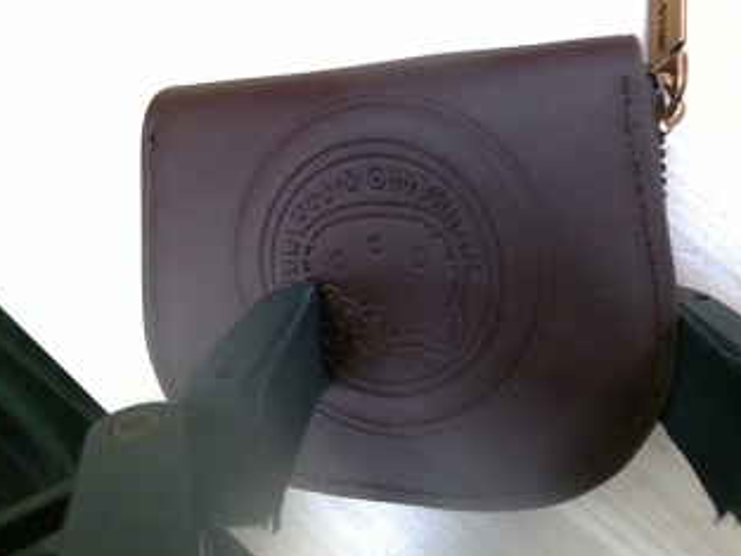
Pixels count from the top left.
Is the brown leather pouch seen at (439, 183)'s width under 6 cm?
no
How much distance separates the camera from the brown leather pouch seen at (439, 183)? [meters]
about 0.091 m
